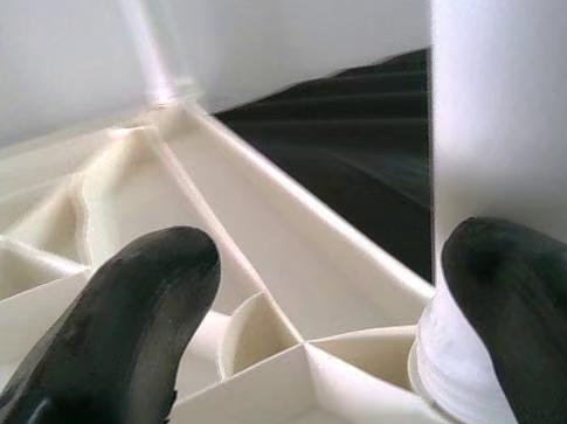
How far off is the leg at (530, 96) from whoever took this picture in centimeters? Digits only.

8.4

camera to the point at (496, 145) distance pls
(in centimeters) Digits only.

8.9

Tell me the distance from the viewpoint to the point at (178, 310). (in centimeters) Digits only.

7.9

I'd like the distance from the camera to the point at (558, 78). (in centimeters) Digits only.

8.3

